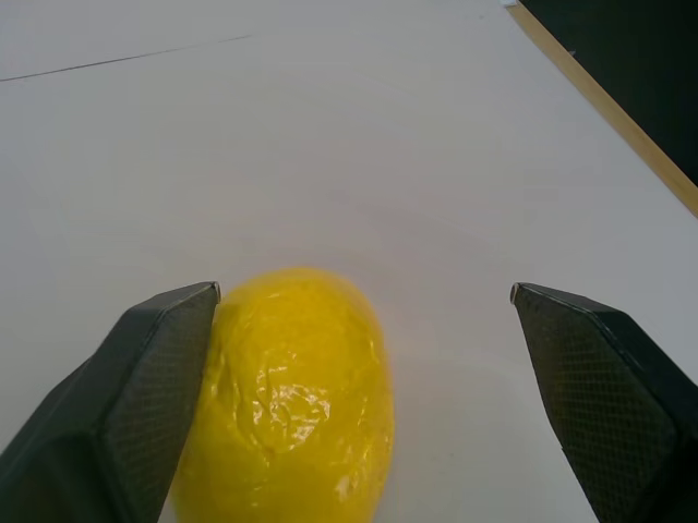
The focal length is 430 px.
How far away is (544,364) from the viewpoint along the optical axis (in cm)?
8.7

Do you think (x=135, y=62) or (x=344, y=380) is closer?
(x=344, y=380)

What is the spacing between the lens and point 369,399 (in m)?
0.09

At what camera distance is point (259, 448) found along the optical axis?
0.08 metres

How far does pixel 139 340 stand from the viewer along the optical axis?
0.07 metres

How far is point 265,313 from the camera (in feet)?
0.28

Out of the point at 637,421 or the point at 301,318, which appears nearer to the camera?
the point at 637,421

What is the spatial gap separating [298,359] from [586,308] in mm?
52

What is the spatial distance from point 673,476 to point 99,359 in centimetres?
8.2

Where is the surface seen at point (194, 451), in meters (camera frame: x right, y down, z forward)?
(-0.027, 0.035, 0.078)

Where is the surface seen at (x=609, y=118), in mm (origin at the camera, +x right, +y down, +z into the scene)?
(140, -75, 223)

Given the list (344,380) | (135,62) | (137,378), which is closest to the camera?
(137,378)

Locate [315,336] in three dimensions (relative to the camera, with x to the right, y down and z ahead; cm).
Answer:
(-0.6, 1.5, 8.6)

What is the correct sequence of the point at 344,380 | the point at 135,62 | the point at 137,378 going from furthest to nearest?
the point at 135,62
the point at 344,380
the point at 137,378

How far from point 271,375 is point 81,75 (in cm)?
20.7

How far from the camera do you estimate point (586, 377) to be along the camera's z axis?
7.3 cm

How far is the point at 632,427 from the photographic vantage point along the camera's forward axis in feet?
0.21

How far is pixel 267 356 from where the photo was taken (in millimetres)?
82

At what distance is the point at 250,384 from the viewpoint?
0.08 meters

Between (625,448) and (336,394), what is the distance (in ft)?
0.16

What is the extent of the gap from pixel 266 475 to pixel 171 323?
0.03 metres
